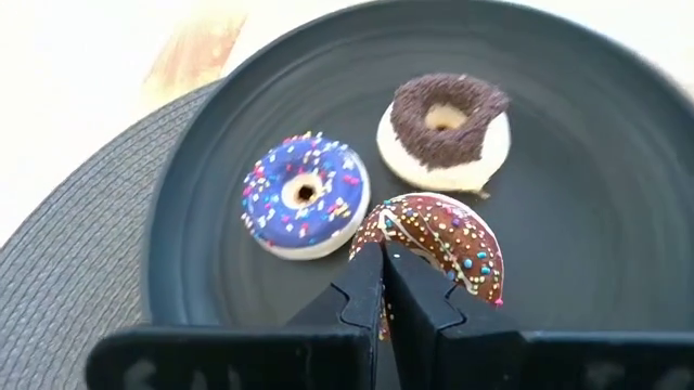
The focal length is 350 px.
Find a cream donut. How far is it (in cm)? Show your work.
Location: (445, 131)
Opposite edges: (380, 124), (510, 140)
Span in pixels = √((510 - 380)² + (140 - 124)²) = 131 px
Actual span ≈ 5.1 cm
Distance = focal length × actual span / span in pixels = 350 × 5.1 / 131 = 13.6 cm
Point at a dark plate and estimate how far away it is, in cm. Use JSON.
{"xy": [587, 211], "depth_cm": 13.1}
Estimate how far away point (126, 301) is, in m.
0.148
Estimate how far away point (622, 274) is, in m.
0.120
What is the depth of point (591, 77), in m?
0.145
